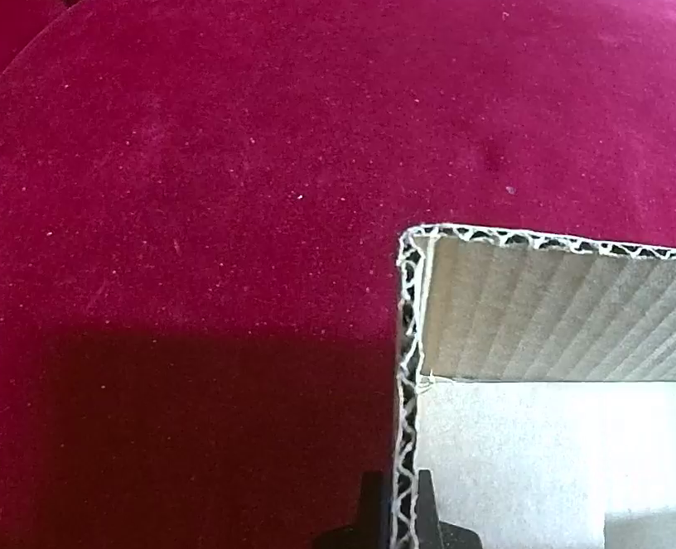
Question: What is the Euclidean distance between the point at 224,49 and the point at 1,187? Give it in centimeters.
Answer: 14.9 cm

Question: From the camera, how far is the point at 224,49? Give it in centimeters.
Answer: 26.5 cm

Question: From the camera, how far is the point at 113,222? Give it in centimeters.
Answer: 21.6 cm

